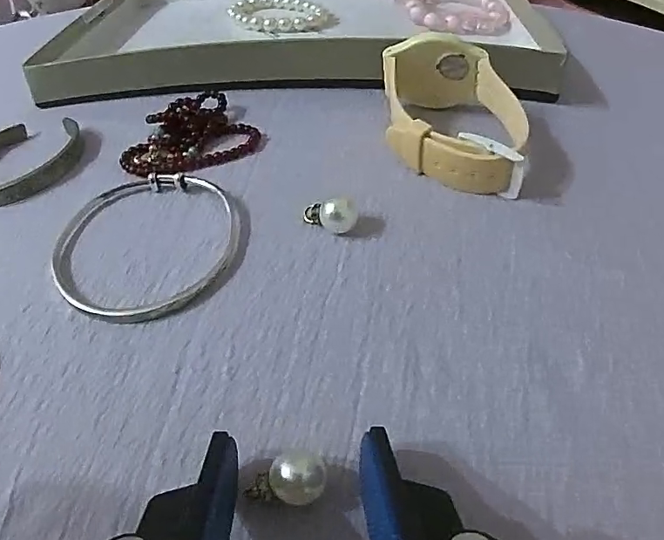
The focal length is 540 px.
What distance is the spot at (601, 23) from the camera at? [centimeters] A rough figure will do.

The camera is 37 cm from the spot at (601, 23).

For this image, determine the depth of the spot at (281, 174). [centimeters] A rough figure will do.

Estimated at 21 cm.

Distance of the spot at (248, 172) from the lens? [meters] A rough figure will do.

0.21 m or so.

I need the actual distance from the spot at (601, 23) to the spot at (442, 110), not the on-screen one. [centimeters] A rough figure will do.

Roughly 25 cm.

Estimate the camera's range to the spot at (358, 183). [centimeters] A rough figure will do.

Depth: 21 cm.

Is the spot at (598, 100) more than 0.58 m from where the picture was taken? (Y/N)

N

